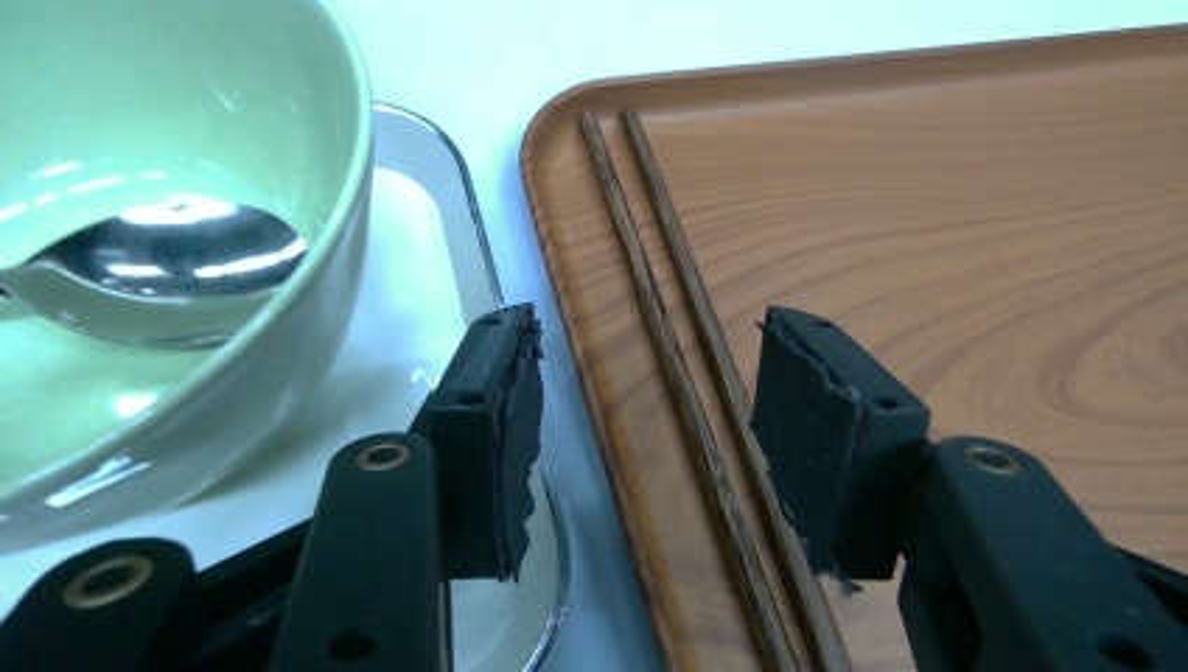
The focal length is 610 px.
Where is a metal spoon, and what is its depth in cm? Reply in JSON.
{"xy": [158, 278], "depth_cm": 11.9}
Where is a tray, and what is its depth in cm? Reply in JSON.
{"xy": [928, 194], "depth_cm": 19.5}
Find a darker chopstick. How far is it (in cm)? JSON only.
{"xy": [766, 623], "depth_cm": 12.9}
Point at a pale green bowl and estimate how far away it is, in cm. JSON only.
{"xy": [191, 96], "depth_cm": 13.4}
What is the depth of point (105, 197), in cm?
14.1
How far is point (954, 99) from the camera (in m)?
0.22
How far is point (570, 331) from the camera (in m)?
0.14
